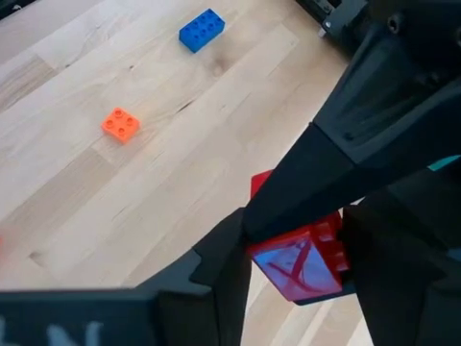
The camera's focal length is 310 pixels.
**If the photo is rotated 180 degrees, on which side of the blue block at x=200, y=32 does the orange brick at x=121, y=124 appear, right or left?**
right

**To nest the orange brick at x=121, y=124 onto the blue block at x=200, y=32, which horizontal direction must the orange brick at x=121, y=124 move as the camera sees it: left or right?**
right

